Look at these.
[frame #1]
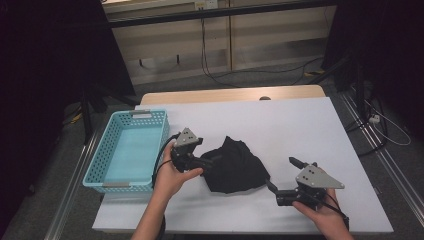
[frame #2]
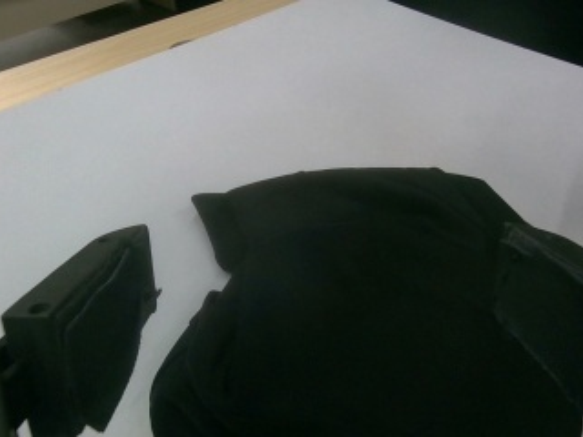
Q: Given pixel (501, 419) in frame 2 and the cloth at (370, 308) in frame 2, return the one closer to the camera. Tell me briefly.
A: Pixel (501, 419) in frame 2, I think.
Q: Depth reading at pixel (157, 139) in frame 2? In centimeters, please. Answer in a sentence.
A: That's 28.8cm.
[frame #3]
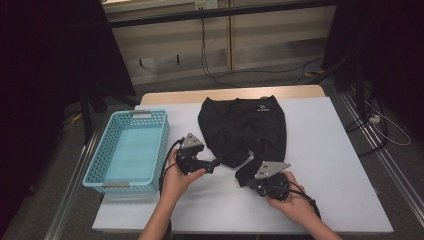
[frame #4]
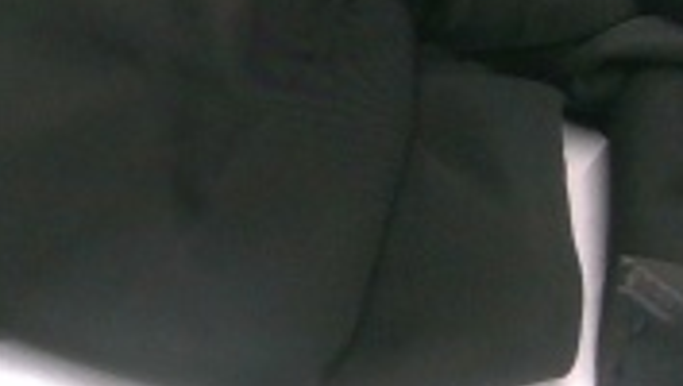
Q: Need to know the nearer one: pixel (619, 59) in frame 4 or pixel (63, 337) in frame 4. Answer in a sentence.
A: The closer one is pixel (63, 337) in frame 4.
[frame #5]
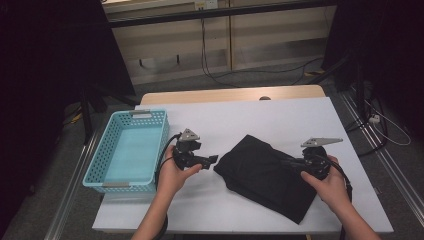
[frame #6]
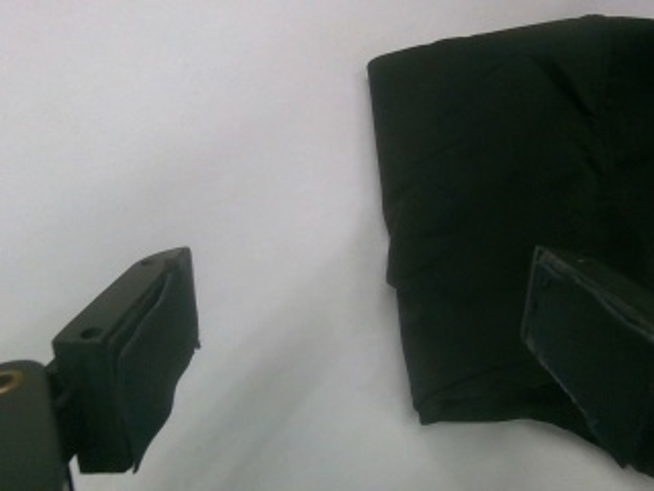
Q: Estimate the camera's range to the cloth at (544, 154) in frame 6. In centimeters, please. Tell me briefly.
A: Depth: 20.3cm.
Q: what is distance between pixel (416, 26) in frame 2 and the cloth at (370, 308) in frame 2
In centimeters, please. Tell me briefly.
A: About 39.7cm, straight-line.
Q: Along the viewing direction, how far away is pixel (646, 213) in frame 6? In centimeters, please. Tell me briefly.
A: Around 19.4cm.
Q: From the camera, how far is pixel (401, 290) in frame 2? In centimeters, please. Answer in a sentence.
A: It's 18.1cm away.
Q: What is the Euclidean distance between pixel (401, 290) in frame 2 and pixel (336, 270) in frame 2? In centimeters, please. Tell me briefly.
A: 3.1cm
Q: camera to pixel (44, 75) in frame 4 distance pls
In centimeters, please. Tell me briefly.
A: 16.7cm.
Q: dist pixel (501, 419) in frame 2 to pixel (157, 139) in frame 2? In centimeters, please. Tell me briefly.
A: Just about 26.2cm.
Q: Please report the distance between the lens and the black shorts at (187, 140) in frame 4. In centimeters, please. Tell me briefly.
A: About 15.8cm.
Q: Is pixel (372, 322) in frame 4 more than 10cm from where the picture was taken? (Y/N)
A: Y
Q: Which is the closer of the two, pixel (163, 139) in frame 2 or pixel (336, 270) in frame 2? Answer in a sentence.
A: I'd say pixel (336, 270) in frame 2.
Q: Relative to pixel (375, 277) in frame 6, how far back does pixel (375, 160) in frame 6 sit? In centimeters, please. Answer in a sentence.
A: I'd say 3.3cm.
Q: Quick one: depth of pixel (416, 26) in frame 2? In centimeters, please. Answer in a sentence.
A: It's 45.4cm away.
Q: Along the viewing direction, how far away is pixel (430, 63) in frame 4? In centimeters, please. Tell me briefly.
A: 18.8cm from the camera.
